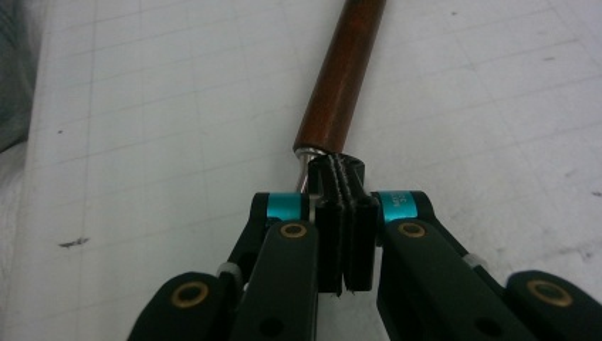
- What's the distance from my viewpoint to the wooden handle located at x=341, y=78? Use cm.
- 10 cm
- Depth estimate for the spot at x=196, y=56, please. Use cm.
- 14 cm
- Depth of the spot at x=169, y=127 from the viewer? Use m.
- 0.13 m
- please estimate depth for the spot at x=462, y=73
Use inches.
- 5 in
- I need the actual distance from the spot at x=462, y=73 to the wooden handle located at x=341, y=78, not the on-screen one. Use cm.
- 6 cm
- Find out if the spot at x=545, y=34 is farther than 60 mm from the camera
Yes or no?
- Yes
